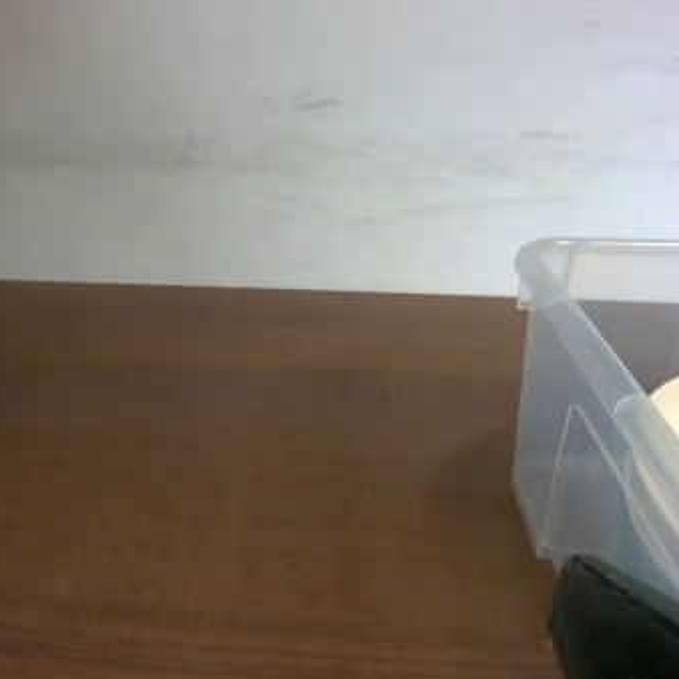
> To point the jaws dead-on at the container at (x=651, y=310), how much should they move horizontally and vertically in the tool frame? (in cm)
21.1 cm to the right, 5.2 cm down
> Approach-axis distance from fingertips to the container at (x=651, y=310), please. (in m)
Approximately 0.246 m
